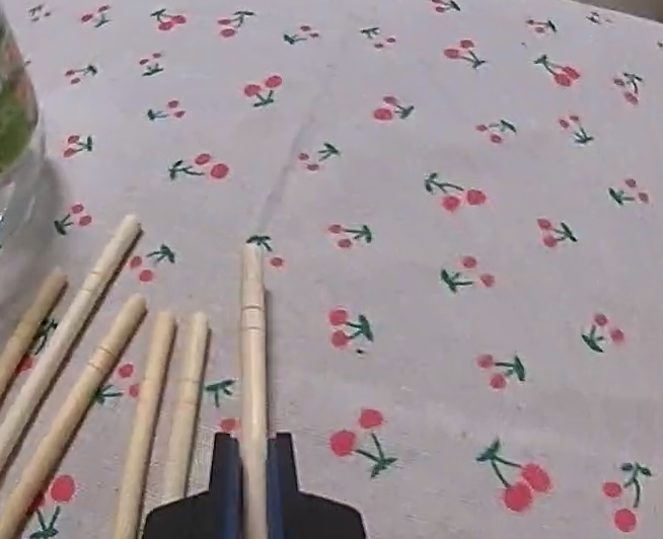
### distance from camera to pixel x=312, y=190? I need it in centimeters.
Looks like 18.7 cm.

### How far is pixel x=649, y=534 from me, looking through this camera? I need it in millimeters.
About 125 mm.

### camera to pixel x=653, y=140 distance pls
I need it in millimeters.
The camera is 199 mm from pixel x=653, y=140.

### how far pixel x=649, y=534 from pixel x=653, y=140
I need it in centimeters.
Around 13.6 cm, point to point.

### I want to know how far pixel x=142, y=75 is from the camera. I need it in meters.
The camera is 0.223 m from pixel x=142, y=75.

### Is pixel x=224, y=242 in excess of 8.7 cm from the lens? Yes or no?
yes

